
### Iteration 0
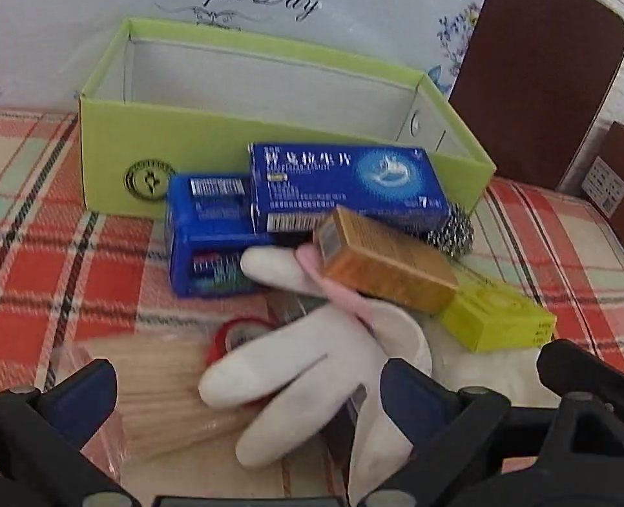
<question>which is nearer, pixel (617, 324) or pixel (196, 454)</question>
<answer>Pixel (196, 454).</answer>
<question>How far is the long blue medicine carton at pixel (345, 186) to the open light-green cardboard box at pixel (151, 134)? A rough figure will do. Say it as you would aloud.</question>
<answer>One hundred seventeen millimetres.</answer>
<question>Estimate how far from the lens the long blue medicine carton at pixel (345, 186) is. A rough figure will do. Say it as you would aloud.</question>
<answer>Two hundred sixty-three millimetres.</answer>
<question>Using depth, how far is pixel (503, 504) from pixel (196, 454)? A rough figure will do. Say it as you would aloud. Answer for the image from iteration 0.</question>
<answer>One hundred eighty-seven millimetres.</answer>

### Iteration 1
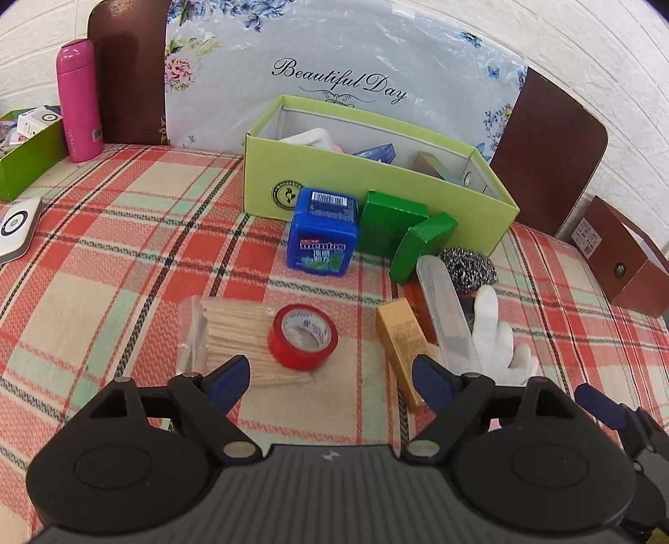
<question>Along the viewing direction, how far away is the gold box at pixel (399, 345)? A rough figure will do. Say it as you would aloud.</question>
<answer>Two hundred ten millimetres.</answer>

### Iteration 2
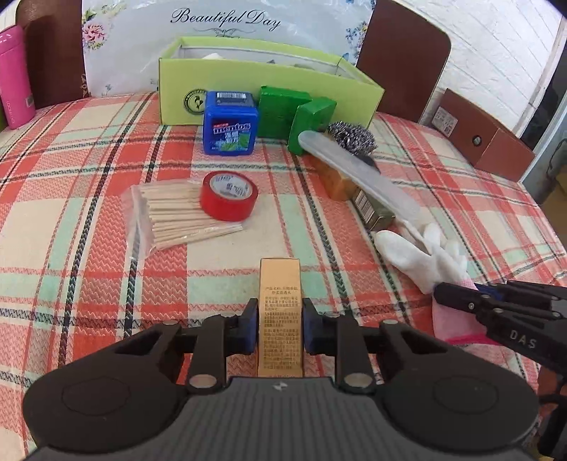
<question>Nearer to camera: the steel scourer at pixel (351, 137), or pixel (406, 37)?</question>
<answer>The steel scourer at pixel (351, 137).</answer>
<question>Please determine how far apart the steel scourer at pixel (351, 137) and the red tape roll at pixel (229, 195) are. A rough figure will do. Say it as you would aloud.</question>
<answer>One hundred seventy-eight millimetres.</answer>
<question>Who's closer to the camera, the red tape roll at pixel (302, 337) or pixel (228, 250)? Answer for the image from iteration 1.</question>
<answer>The red tape roll at pixel (302, 337).</answer>
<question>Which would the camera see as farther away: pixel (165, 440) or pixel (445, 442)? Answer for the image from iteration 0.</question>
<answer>Pixel (165, 440).</answer>
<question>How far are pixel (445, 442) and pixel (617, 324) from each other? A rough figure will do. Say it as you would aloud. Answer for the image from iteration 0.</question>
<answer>Four hundred twenty-three millimetres.</answer>
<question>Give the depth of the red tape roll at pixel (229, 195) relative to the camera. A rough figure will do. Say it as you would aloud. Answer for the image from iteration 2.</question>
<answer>Two hundred two millimetres.</answer>
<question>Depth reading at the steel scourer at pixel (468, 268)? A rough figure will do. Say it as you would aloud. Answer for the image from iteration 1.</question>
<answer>Two hundred seventy-eight millimetres.</answer>
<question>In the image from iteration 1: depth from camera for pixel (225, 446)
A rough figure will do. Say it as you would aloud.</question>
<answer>Sixty millimetres.</answer>
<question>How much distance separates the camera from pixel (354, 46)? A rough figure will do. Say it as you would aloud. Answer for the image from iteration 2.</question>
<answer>Three hundred sixty-four millimetres.</answer>
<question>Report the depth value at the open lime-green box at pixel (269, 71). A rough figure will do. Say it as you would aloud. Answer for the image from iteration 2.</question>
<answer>Two hundred fifty millimetres.</answer>
